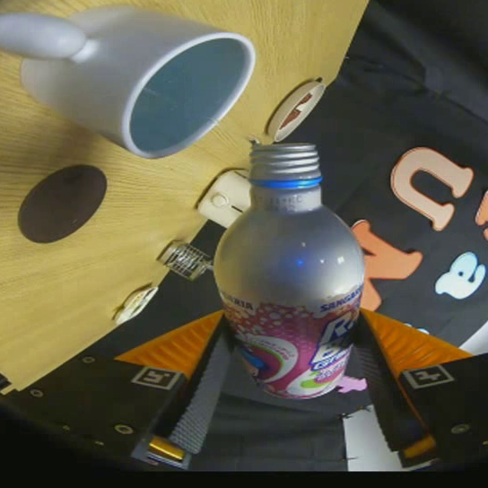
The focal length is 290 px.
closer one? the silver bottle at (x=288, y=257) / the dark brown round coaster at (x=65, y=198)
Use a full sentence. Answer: Comparing the silver bottle at (x=288, y=257) and the dark brown round coaster at (x=65, y=198), the smaller distance from the camera belongs to the silver bottle.
